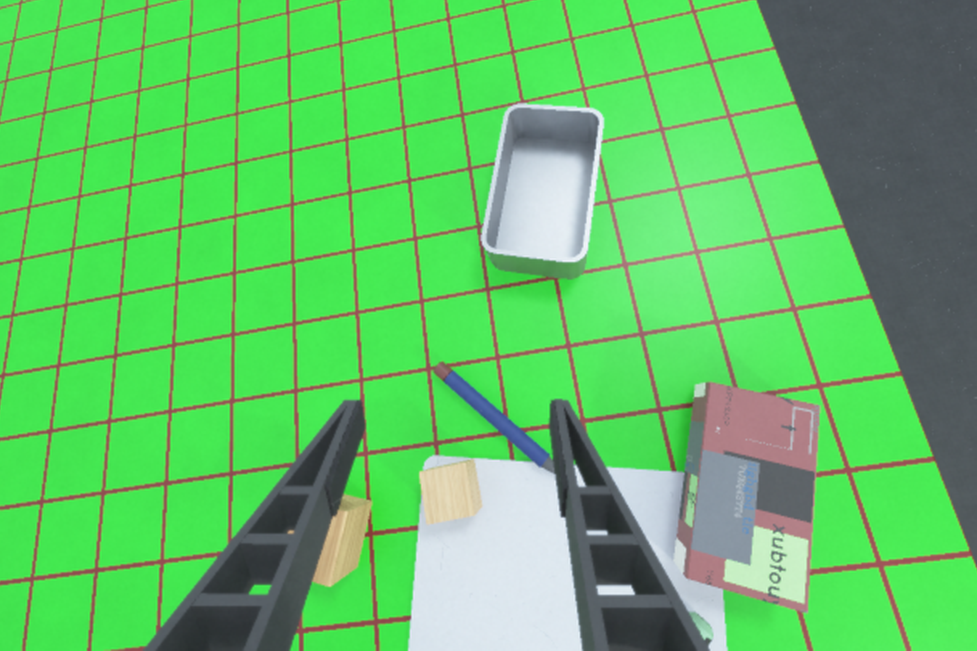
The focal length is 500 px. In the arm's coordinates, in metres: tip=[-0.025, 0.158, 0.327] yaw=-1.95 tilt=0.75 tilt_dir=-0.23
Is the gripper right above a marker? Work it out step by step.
Marker: at (494, 417)
Going straight down, the gripper lands at: (533, 414)
Error right in the picture ≈ -0.027 m
Error up in the picture ≈ -0.001 m
Picture right, in the arm's axes = (cos(yaw), sin(yaw)) = (cos(-1.95), sin(-1.95)) = (-0.370, -0.929)
Picture up, in the arm's axes = (-sin(yaw), cos(yaw)) = (0.929, -0.370)
Move = error right × picture right + error up × picture up = -0.027 × (-0.370, -0.929) + (-0.001) × (0.929, -0.370) = (0.009, 0.025) m
Target = tip + move = (-0.025, 0.158) + (0.009, 0.025) = (-0.016, 0.183) m
Length of the move = √(0.009² + 0.025²) = 0.027 m
Lined up (within 0.02 m)? 0.027 ≥ 0.02, so no
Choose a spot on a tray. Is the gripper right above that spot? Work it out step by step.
Tray: at (543, 190)
Going straight down, the gripper lands at: (533, 414)
Error right in the picture ≈ 0.014 m
Error up in the picture ≈ 0.179 m
Picture right, in the arm's axes = (cos(yaw), sin(yaw)) = (cos(-1.95), sin(-1.95)) = (-0.370, -0.929)
Picture up, in the arm's axes = (-sin(yaw), cos(yaw)) = (0.929, -0.370)
Move = error right × picture right + error up × picture up = 0.014 × (-0.370, -0.929) + 0.179 × (0.929, -0.370) = (0.161, -0.079) m
Target = tip + move = (-0.025, 0.158) + (0.161, -0.079) = (0.136, 0.079) m
Length of the move = √(0.161² + (-0.079)²) = 0.179 m
Lined up (within 0.02 m)? 0.179 ≥ 0.02, so no
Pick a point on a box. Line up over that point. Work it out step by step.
Box: at (749, 494)
Going straight down, the gripper lands at: (533, 414)
Error right in the picture ≈ 0.131 m
Error up in the picture ≈ -0.046 m
Picture right, in the arm's axes = (cos(yaw), sin(yaw)) = (cos(-1.95), sin(-1.95)) = (-0.370, -0.929)
Picture up, in the arm's axes = (-sin(yaw), cos(yaw)) = (0.929, -0.370)
Move = error right × picture right + error up × picture up = 0.131 × (-0.370, -0.929) + (-0.046) × (0.929, -0.370) = (-0.091, -0.105) m
Target = tip + move = (-0.025, 0.158) + (-0.091, -0.105) = (-0.116, 0.053) m
Length of the move = √((-0.091)² + (-0.105)²) = 0.139 m
Lined up before moving (within 0.02 m)? 0.139 ≥ 0.02, so no
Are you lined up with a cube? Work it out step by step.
Cube: at (450, 492)
Going straight down, the gripper lands at: (533, 414)
Error right in the picture ≈ -0.053 m
Error up in the picture ≈ -0.049 m
Picture right, in the arm's axes = (cos(yaw), sin(yaw)) = (cos(-1.95), sin(-1.95)) = (-0.370, -0.929)
Picture up, in the arm's axes = (-sin(yaw), cos(yaw)) = (0.929, -0.370)
Move = error right × picture right + error up × picture up = -0.053 × (-0.370, -0.929) + (-0.049) × (0.929, -0.370) = (-0.026, 0.067) m
Target = tip + move = (-0.025, 0.158) + (-0.026, 0.067) = (-0.051, 0.225) m
Length of the move = √((-0.026)² + 0.067²) = 0.072 m
Lined up (within 0.02 m)? 0.072 ≥ 0.02, so no
